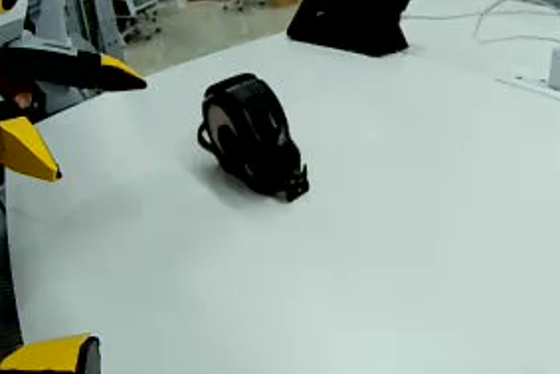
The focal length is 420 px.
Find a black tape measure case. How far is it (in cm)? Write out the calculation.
Position in the image: (242, 129)
Edges: (223, 82), (268, 194)
Size in pixels = √((268 − 223)² + (194 − 82)²) = 121 px
Real size ≈ 9.8 cm
Depth = focal length × real size / size in pixels = 420 × 9.8 / 121 = 34.0 cm
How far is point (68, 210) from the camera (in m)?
0.33
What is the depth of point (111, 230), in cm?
30.2
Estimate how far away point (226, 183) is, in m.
0.35
